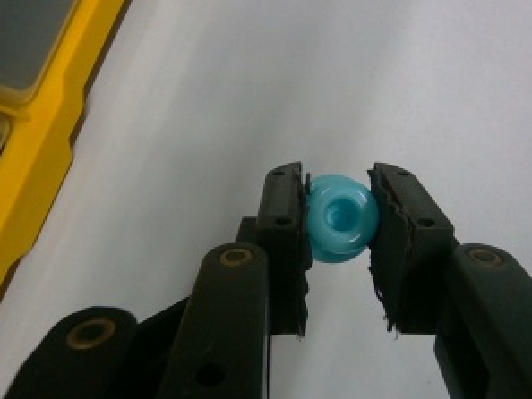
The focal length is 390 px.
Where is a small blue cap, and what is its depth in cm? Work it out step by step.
Pixel: (339, 217)
Endpoints: (343, 176), (343, 262)
Apparent size = 262 − 176 = 86 px
True size ≈ 2.1 cm
Distance = focal length × true size / apparent size = 390 × 2.1 / 86 = 9.5 cm
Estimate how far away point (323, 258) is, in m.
0.098
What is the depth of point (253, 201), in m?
0.181
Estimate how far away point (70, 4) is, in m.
0.170
